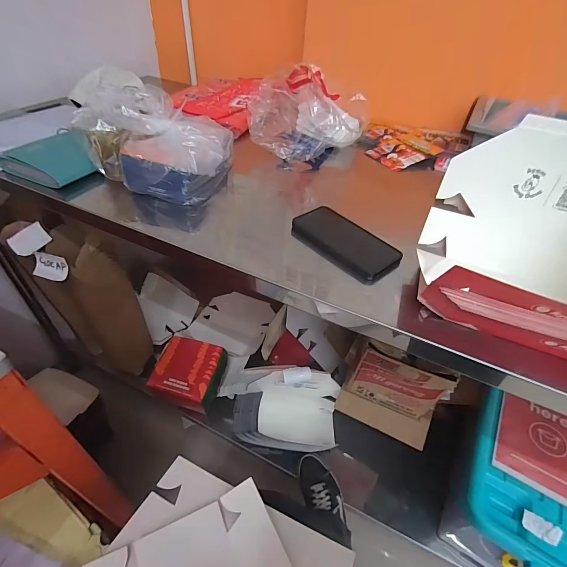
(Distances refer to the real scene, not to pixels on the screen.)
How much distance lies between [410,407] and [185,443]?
712 millimetres

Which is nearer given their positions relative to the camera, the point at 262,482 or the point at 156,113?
the point at 156,113

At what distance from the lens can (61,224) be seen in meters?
0.771

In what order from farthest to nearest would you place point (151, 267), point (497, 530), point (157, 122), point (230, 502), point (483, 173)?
point (151, 267) → point (497, 530) → point (157, 122) → point (230, 502) → point (483, 173)

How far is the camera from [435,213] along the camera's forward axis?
0.436 meters

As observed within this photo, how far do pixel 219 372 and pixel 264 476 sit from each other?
33.6 centimetres

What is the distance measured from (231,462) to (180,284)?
24.07 inches

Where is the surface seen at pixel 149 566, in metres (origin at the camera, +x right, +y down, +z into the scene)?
(-0.163, 0.345, 0.406)

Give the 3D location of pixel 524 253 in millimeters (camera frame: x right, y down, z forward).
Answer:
(310, -39, 427)

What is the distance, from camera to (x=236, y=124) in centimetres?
76.7

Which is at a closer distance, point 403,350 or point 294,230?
point 294,230

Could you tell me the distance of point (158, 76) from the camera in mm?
1182

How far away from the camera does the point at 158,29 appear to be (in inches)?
48.98

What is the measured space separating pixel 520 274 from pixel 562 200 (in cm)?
9.9

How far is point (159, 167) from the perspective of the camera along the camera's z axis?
19.88 inches

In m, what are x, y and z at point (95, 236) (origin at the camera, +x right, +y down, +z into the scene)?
(-0.410, -0.103, 0.726)

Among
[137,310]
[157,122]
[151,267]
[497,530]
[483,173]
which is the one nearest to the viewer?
[483,173]

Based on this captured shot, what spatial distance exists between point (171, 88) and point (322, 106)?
0.835 metres

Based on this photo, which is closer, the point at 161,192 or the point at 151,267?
the point at 161,192

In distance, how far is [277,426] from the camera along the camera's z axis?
0.974m

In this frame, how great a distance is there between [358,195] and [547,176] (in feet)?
1.121

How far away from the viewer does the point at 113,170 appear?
1.817ft

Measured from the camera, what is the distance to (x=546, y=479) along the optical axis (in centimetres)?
69.1
